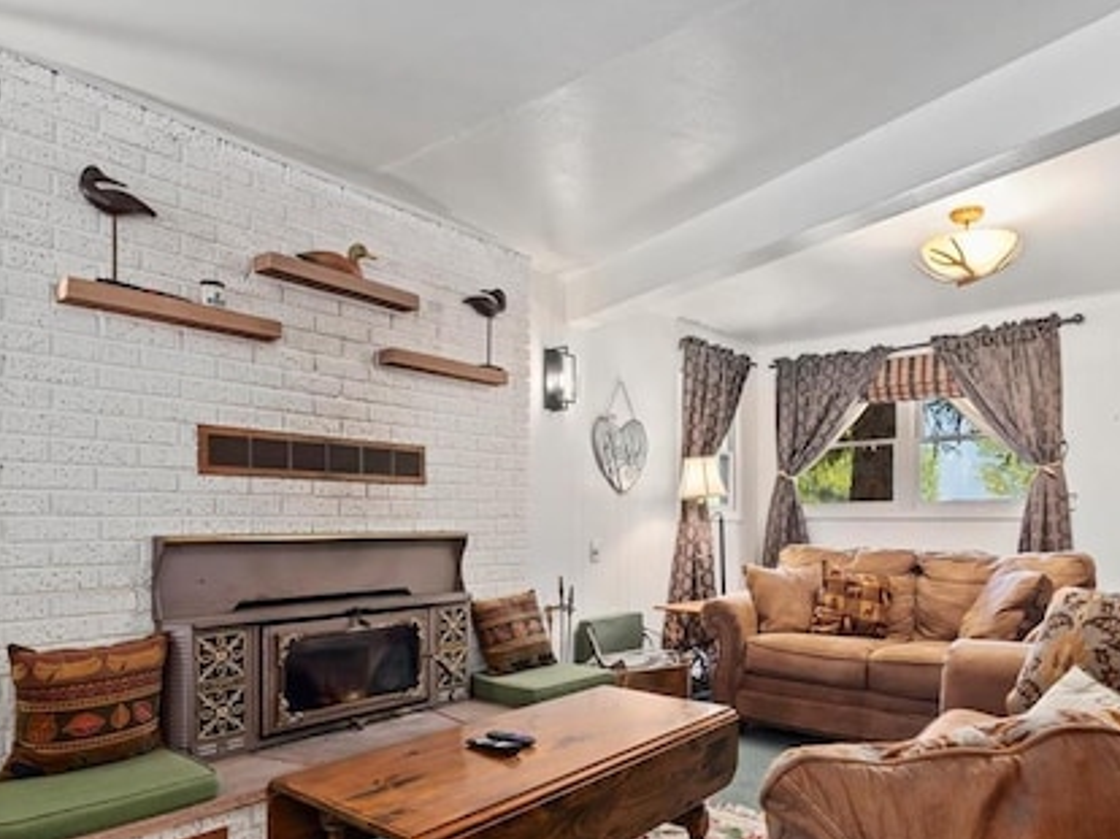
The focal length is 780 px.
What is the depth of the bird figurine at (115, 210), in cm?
255.5
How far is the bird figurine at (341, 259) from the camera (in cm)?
318.7
